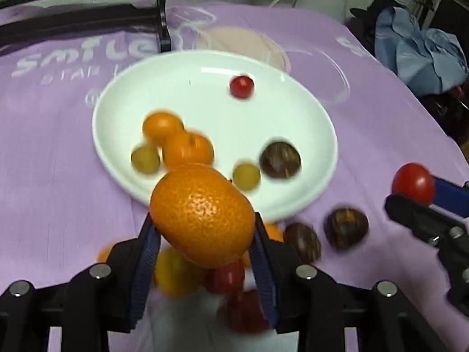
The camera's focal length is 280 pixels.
Asked to hand over the right-hand one of the two as seen in the picture, which would you give, the dark brown fruit near x=280, y=159 or the orange mandarin near x=202, y=216?
(A) the dark brown fruit
(B) the orange mandarin
Answer: A
To push the orange mandarin near x=202, y=216 toward the dark brown fruit near x=280, y=159, should I put my hand on the left or right side of the orange mandarin near x=202, y=216, as seen from the camera?
(A) right
(B) left
Answer: B
To get the red tomato near x=242, y=87 sharp after focusing on the orange mandarin near x=202, y=216, would the focus have to move closer in?
(A) no
(B) yes
Answer: A
In a nearest-first ordering of the dark brown fruit near x=280, y=159 and the orange mandarin near x=202, y=216 by distance from the camera, would placing the orange mandarin near x=202, y=216 first be correct or wrong?
(A) correct
(B) wrong
Answer: A
